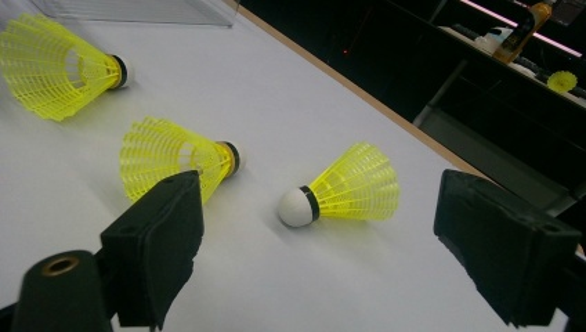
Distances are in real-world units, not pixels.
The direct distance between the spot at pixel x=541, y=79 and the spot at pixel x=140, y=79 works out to 135.3 centimetres.
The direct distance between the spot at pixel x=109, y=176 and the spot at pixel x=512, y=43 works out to 127.0 centimetres.
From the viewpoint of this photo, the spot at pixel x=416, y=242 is 25.8 centimetres away.
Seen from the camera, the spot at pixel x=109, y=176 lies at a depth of 18.9 centimetres.
